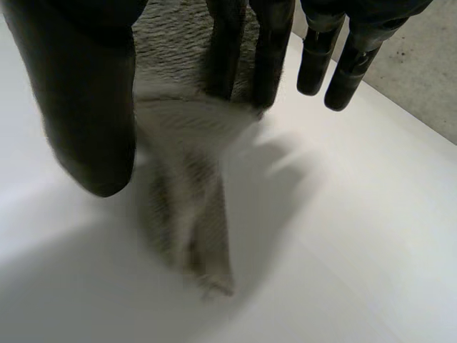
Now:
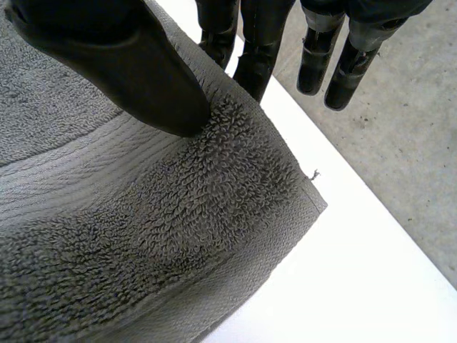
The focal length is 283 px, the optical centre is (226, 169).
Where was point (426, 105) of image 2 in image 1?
out of view
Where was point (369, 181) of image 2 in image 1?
[416, 112]
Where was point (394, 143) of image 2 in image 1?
[437, 69]
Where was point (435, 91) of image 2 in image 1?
out of view
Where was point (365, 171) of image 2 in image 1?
[410, 104]
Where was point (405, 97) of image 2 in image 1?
[441, 21]
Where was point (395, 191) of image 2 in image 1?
[445, 115]
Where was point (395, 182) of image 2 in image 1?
[444, 106]
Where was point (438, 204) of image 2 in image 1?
out of view
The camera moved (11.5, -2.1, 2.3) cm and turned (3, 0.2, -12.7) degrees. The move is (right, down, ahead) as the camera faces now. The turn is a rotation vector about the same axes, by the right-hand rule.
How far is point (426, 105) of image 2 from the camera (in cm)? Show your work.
Match in image 1: out of view, so can't triangulate
Estimated depth ≈ 46.4 cm
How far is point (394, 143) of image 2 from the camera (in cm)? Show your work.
Match in image 1: (437, 69)
Lens distortion: small
Corrected for the turn = (437, 69) rotated by (-3, -0.2, 12.7) degrees = (448, 133)
Parallax in x = 448 − 394 = 54 px
Pixels from centre = 448 − 226 = 222 px
Depth = (focal length × move right − pixels from centre × move ahead) ÷ parallax = (283 × 11.5 − 222 × 2.3) ÷ 54 = (3254.5 − 510.6) ÷ 54 = 2743.9 ÷ 54 = 50.8 cm
